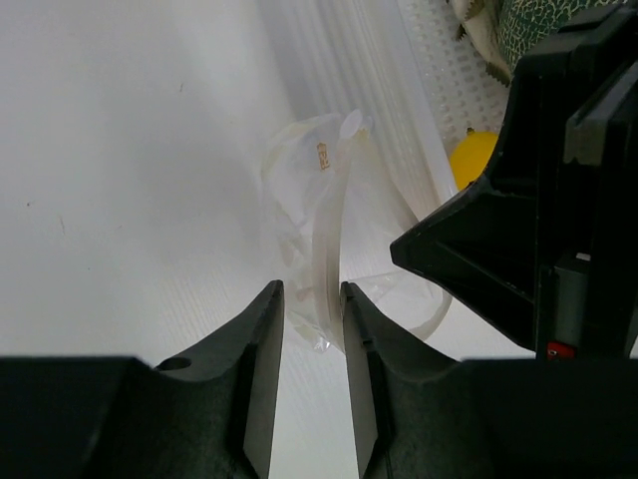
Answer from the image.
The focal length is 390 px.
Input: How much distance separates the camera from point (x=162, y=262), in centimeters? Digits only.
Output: 33.7
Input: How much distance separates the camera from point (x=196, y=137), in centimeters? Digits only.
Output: 33.5
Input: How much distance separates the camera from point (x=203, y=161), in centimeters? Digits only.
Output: 33.7
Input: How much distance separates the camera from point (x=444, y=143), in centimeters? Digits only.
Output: 35.4
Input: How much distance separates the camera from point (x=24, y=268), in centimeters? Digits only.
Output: 32.6
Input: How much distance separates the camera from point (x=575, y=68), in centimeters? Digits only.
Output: 8.3
